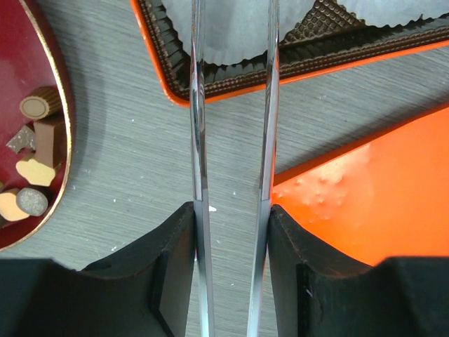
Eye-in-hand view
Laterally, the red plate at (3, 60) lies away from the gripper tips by 15.5 centimetres left.
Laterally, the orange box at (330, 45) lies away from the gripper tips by 5.7 centimetres right.
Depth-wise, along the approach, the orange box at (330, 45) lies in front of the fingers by 8.3 centimetres.
